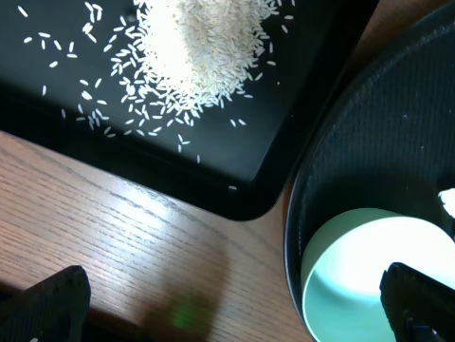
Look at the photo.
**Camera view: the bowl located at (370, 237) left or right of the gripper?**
right

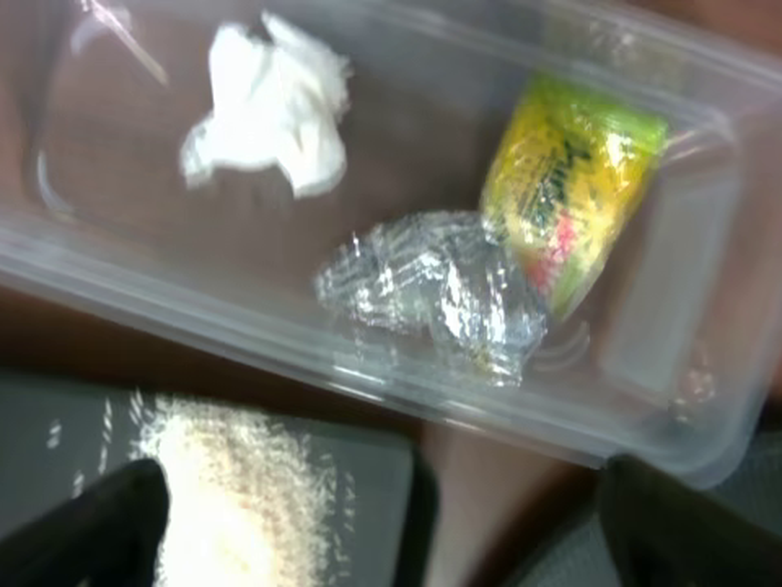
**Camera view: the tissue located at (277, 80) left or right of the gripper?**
left

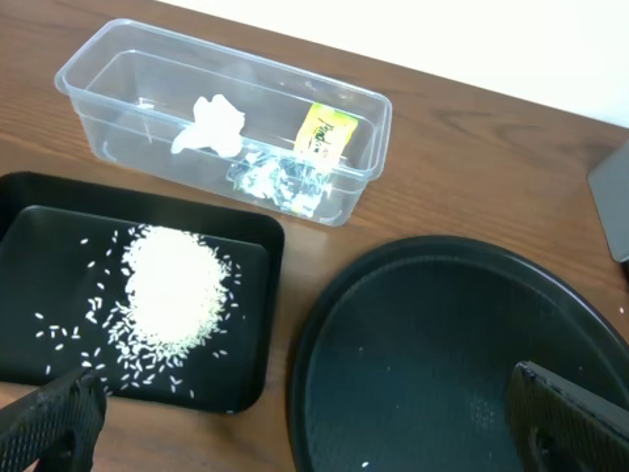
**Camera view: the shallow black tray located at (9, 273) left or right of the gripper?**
left

